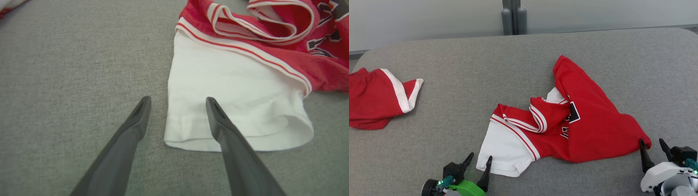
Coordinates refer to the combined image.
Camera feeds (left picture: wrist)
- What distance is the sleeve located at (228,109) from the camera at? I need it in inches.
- 4.5 inches
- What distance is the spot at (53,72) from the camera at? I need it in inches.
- 4.5 inches
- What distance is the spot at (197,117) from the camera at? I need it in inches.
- 4.3 inches
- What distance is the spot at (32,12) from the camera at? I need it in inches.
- 6.3 inches
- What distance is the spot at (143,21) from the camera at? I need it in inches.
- 6.7 inches
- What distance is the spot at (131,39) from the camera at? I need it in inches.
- 5.8 inches
